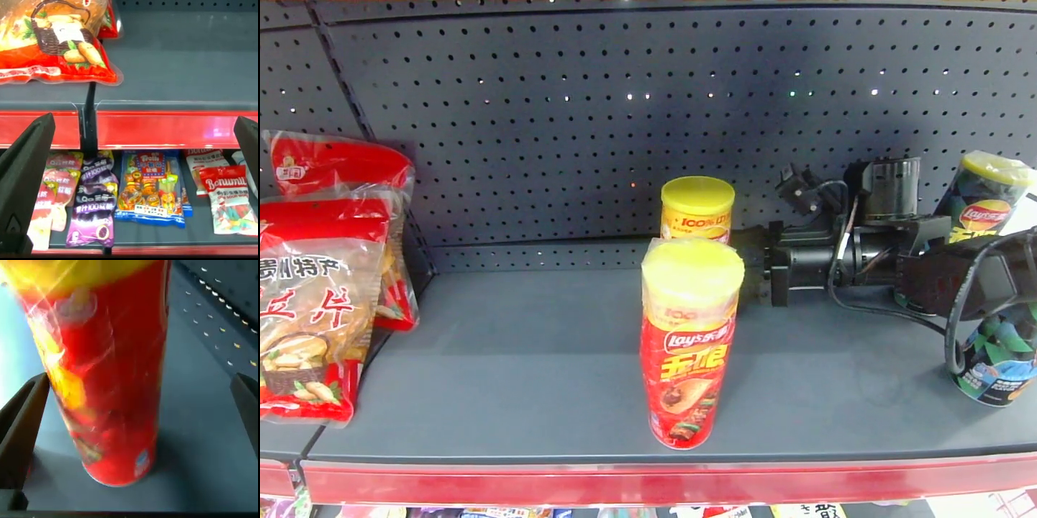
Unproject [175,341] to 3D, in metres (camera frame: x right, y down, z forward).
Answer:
(0.058, -0.060, 0.297)

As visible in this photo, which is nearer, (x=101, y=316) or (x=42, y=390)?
(x=101, y=316)

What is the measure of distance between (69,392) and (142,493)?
0.126m

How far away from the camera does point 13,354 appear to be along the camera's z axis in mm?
308

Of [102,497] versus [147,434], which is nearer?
[147,434]

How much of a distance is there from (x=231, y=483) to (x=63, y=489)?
0.140 meters

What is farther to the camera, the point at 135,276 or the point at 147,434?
the point at 147,434

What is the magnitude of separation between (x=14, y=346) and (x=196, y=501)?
0.287 metres

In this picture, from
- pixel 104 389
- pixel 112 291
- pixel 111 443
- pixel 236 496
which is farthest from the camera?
pixel 236 496

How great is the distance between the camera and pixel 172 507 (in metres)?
0.185

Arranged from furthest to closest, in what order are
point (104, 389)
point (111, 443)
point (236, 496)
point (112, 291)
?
point (236, 496) → point (111, 443) → point (104, 389) → point (112, 291)

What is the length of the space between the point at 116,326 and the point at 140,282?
17mm

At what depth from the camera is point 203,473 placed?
198 millimetres

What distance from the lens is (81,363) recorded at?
94 mm

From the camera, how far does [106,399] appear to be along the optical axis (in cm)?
11.0

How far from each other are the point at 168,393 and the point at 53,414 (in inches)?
4.89

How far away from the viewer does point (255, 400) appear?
98mm

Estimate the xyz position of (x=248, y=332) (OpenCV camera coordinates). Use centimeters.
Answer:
(11.3, -5.4, 22.5)

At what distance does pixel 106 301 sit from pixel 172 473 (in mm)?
166

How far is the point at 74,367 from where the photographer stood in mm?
96

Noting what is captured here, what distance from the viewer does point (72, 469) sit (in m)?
0.210

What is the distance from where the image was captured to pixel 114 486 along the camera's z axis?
7.70 inches

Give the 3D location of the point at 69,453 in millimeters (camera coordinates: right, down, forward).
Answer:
(-56, 61, 219)
